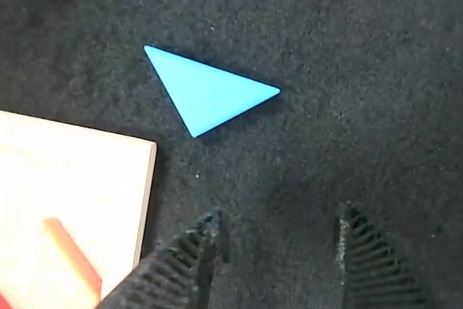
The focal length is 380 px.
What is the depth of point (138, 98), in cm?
13.8
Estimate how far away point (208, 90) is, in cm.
12.9
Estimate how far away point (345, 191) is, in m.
0.144
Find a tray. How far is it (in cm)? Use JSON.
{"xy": [79, 176], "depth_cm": 13.9}
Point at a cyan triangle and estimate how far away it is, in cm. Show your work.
Position in the image: (208, 92)
Edge pixels: (190, 135), (213, 66)
Size in the image = sqrt((213 - 190)**2 + (135 - 66)**2) = 73 px
Physical size ~ 2.5 cm
Distance = focal length * physical size / size in the image = 380 * 2.5 / 73 = 13.0 cm
